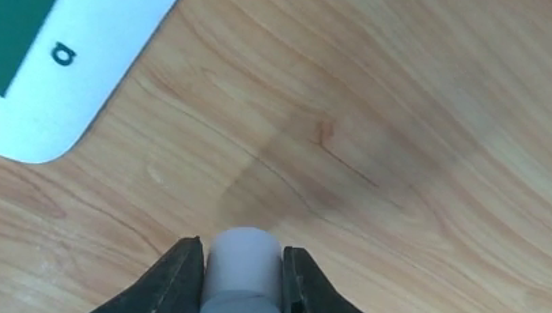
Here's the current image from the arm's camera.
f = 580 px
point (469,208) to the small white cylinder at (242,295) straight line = 2.7 inches
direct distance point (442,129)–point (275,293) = 2.2 inches
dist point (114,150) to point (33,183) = 1.1 inches
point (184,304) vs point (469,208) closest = point (184,304)
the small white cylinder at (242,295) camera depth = 5.1 inches
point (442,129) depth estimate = 5.6 inches
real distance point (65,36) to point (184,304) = 2.6 inches
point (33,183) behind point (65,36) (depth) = 1.0 inches
